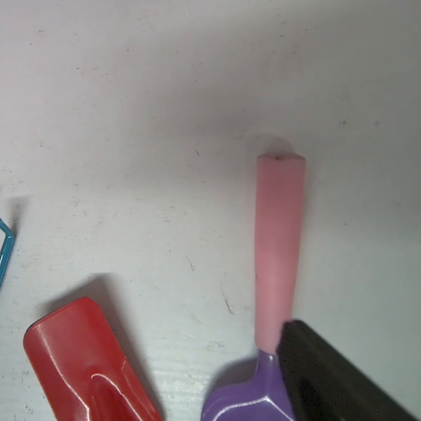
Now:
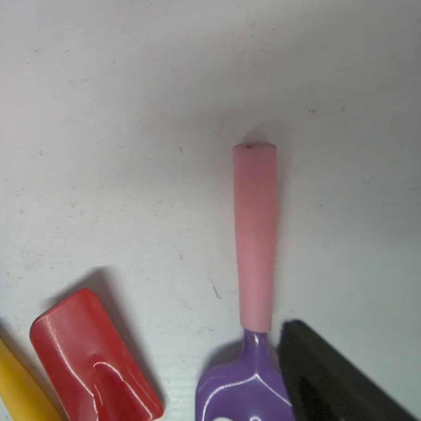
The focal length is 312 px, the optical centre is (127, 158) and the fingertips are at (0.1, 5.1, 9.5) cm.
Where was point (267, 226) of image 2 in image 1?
[290, 244]
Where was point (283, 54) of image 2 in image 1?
[315, 59]
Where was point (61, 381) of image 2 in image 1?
[54, 391]
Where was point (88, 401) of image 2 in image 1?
[83, 413]
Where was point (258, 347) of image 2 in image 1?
[271, 367]
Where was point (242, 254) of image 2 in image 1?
[261, 271]
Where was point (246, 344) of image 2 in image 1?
[259, 365]
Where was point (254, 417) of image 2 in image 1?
out of view
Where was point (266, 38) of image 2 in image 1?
[298, 39]
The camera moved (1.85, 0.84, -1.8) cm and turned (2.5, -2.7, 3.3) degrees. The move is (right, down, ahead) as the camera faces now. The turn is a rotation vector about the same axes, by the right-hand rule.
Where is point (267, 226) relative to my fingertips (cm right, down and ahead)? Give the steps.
Same point in image 1: (290, 244)
Lens distortion: small
Corrected for the turn = (290, 244) rotated by (-2.5, 2.7, -3.3) degrees = (317, 251)
Parallax in x = 317 - 267 = 50 px
Pixels from centre = 317 - 127 = 190 px
Depth = (focal length * move right - pixels from centre * move ahead) / parallax = (312 * 1.85 - 190 * (-1.8)) / 50 = (577.2 - (-342)) / 50 = 919.2 / 50 = 18.4 cm
Right of the camera: about 8.3 cm
Down from the camera: about 3.8 cm
Offset = (right, down, depth) - fingertips = (8.3, 3.8, 18.4) - (0.1, 5.1, 9.5) = (8.2, -1.3, 8.9) cm
Between the fingers? no
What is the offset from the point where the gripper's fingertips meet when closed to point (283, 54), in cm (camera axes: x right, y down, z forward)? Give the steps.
Same point in image 1: (315, 59)
Lens distortion: small
Corrected for the turn = (315, 59) rotated by (-2.5, 2.7, -3.3) degrees = (327, 60)
Parallax in x = 327 - 283 = 44 px
Pixels from centre = 327 - 127 = 200 px
Depth = (focal length * move right - pixels from centre * move ahead) / parallax = (312 * 1.85 - 200 * (-1.8)) / 44 = (577.2 - (-360)) / 44 = 937.2 / 44 = 21.3 cm
Right of the camera: about 10.6 cm
Down from the camera: about -6.6 cm
Offset = (right, down, depth) - fingertips = (10.6, -6.6, 21.3) - (0.1, 5.1, 9.5) = (10.5, -11.7, 11.8) cm
Between the fingers? no
